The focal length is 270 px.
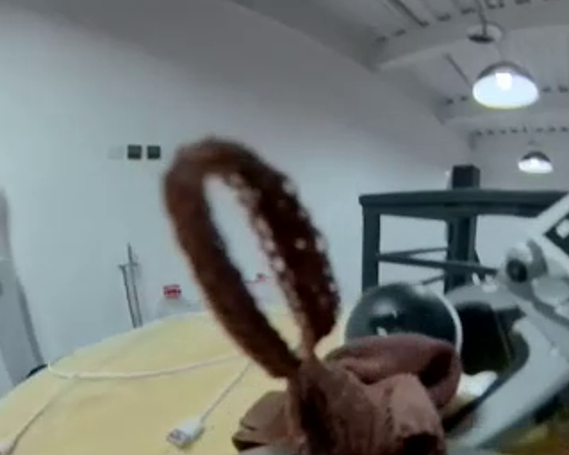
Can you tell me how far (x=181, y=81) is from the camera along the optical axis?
1784 mm

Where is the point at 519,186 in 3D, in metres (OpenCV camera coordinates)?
(4.163, -1.044, 3.897)

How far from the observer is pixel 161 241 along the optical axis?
5.604 ft

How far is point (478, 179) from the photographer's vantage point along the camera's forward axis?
4.783 ft

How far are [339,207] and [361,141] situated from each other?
75.6 centimetres

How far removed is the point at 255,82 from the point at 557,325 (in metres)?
2.324

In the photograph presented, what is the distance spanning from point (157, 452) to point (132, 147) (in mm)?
1803

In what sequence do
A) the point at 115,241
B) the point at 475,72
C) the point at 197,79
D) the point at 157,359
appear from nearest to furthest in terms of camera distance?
the point at 157,359 → the point at 115,241 → the point at 197,79 → the point at 475,72

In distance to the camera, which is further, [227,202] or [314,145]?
[314,145]

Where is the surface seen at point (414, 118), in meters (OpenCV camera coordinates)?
(1.604, -1.517, 3.338)

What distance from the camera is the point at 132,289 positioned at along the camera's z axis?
158.1cm

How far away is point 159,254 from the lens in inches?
66.82

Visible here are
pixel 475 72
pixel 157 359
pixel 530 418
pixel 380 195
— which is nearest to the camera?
pixel 530 418

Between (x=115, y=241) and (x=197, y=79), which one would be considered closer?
(x=115, y=241)

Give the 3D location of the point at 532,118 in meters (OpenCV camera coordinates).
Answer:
(3.870, -2.157, 3.387)

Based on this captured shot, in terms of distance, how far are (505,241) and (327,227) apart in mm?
3690

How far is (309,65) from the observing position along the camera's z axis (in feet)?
7.676

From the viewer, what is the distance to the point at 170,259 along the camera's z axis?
1.733 metres

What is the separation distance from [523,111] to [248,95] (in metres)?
3.704

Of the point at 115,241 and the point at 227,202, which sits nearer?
the point at 115,241

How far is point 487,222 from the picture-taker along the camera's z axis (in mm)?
4133

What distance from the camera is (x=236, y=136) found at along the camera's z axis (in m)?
2.010

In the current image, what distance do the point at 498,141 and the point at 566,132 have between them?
129.2cm
